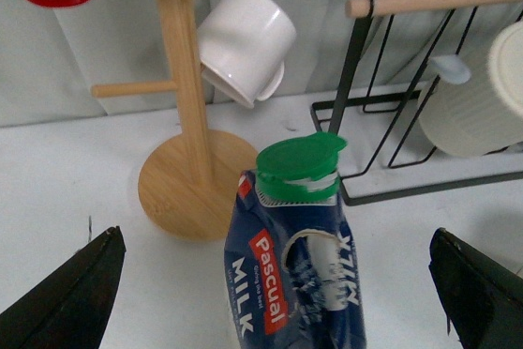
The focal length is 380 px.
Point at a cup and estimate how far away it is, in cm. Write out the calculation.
Position in the image: (247, 34)
Edge pixels: (216, 86), (277, 6)
Span in pixels = √((277 - 216)² + (86 - 6)²) = 101 px
True span ≈ 7.4 cm
Distance = focal length · true span / span in pixels = 380 · 7.4 / 101 = 27.8 cm
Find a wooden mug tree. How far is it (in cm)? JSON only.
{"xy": [189, 176], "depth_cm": 36.7}
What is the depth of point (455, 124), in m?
0.288
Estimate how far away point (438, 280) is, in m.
0.096
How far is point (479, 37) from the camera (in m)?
0.358
